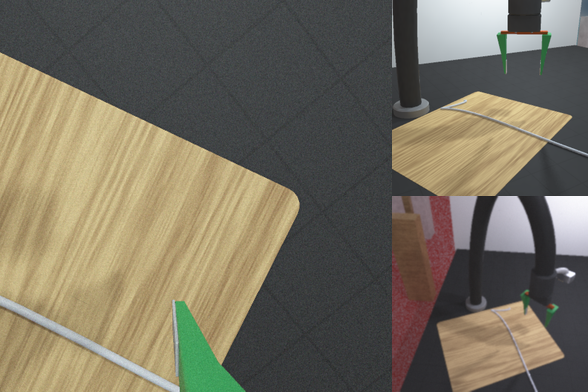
Give me the depth of point column 264, row 277.
(A) 149 millimeters (B) 280 millimeters (C) 528 millimeters
Answer: (B)
Tell me how far into the scene point column 82, row 280 sits, measured from the camera.
(A) 564 millimeters (B) 268 millimeters (C) 818 millimeters (D) 388 millimeters
Answer: (B)
What's the camera's distance to point column 375, row 65?
(A) 270 millimeters (B) 569 millimeters
Answer: (A)
distance camera point column 217, row 354
(A) 284 millimeters (B) 429 millimeters
Answer: (A)
Need depth of point column 122, row 63 from the camera.
(A) 574 millimeters (B) 253 millimeters (C) 381 millimeters
Answer: (B)
What's the depth to point column 277, row 382?
(A) 151 millimeters (B) 292 millimeters
Answer: (B)
